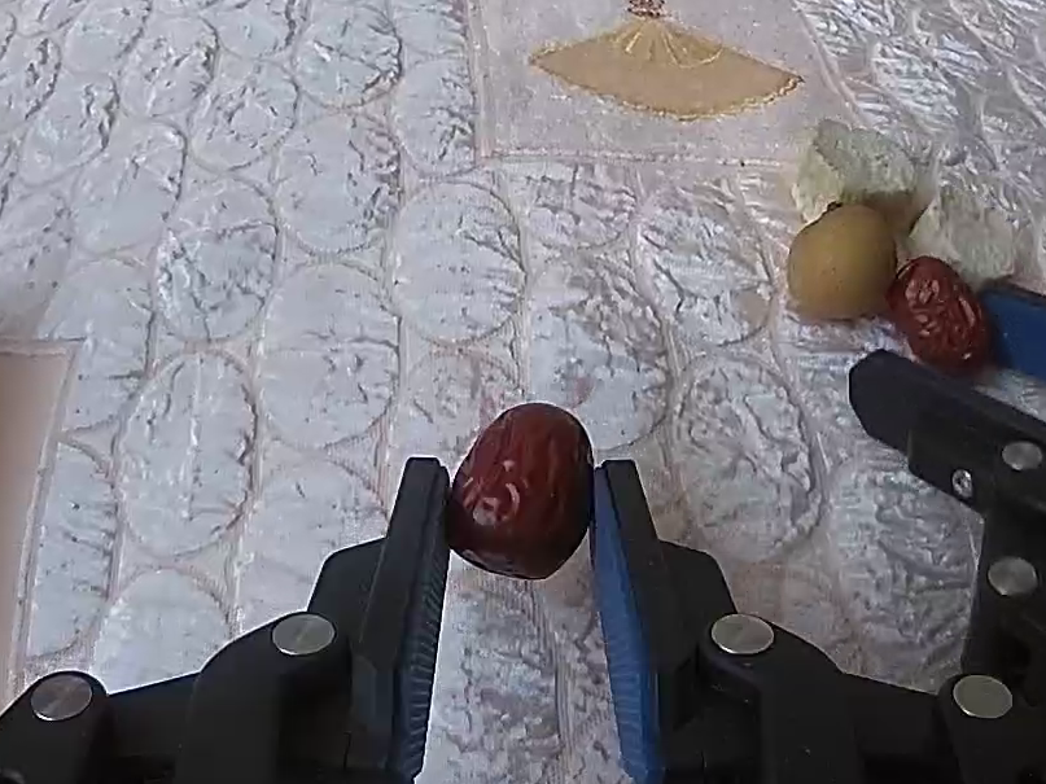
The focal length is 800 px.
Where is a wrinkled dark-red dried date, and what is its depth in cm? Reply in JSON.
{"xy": [519, 511], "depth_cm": 11.0}
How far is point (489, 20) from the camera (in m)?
0.222
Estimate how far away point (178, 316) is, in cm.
16.3
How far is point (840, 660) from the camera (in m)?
0.127
